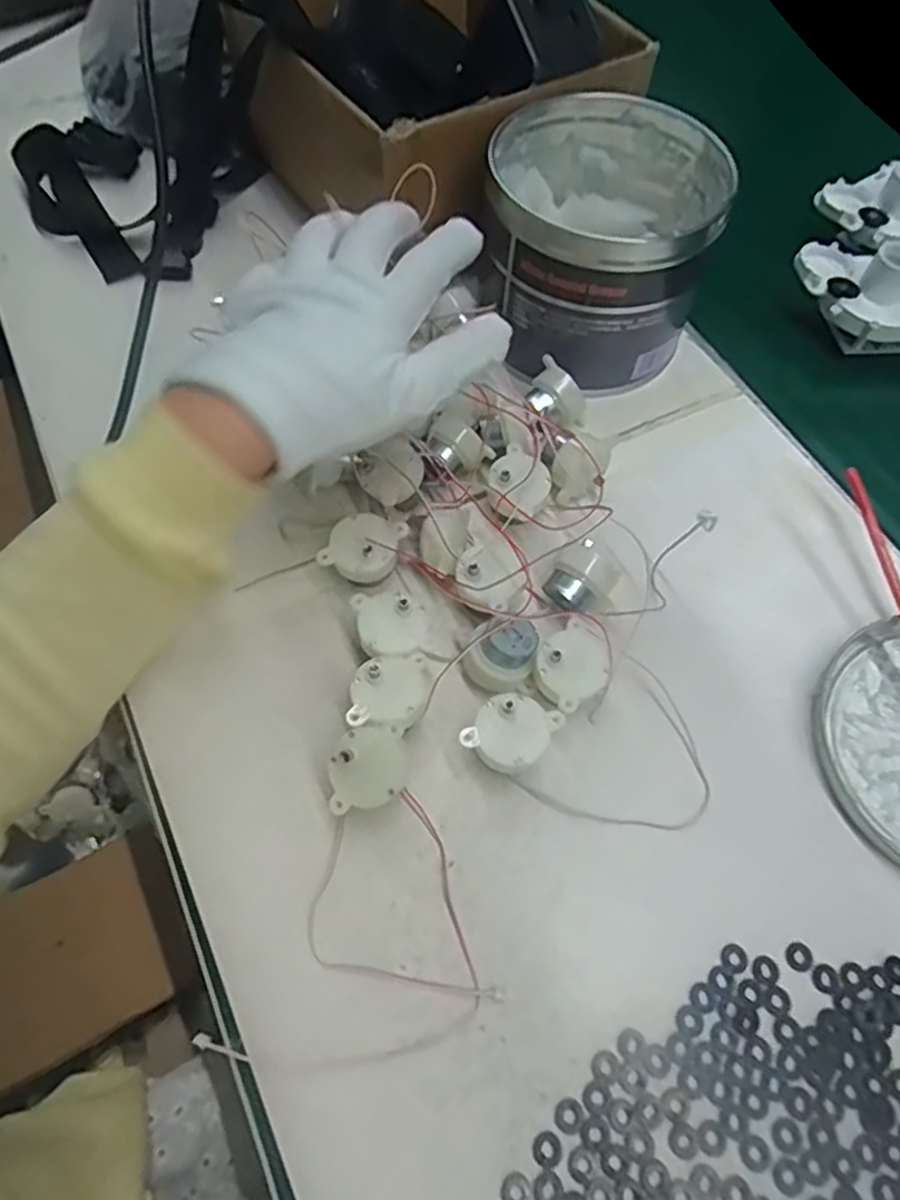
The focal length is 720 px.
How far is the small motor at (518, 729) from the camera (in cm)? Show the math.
Edge pixels: (536, 700), (485, 765)
True span ~ 3.6 cm
Span in pixels = sqrt((536 - 485)**2 + (765 - 700)**2) = 83 px
Depth = focal length * true span / span in pixels = 720 * 3.6 / 83 = 31.2 cm
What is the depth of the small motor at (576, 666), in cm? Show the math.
Edge pixels: (538, 692), (604, 640)
True span ~ 3.8 cm
Span in pixels = sqrt((604 - 538)**2 + (692 - 640)**2) = 84 px
Depth = focal length * true span / span in pixels = 720 * 3.8 / 84 = 32.6 cm
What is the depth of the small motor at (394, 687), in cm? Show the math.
Edge pixels: (348, 691), (430, 691)
True span ~ 3.6 cm
Span in pixels = 430 - 348 = 82 px
Depth = focal length * true span / span in pixels = 720 * 3.6 / 82 = 31.6 cm
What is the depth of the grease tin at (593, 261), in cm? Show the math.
Edge pixels: (608, 93), (608, 394)
True span ~ 17.3 cm
Span in pixels = 394 - 93 = 301 px
Depth = focal length * true span / span in pixels = 720 * 17.3 / 301 = 41.4 cm
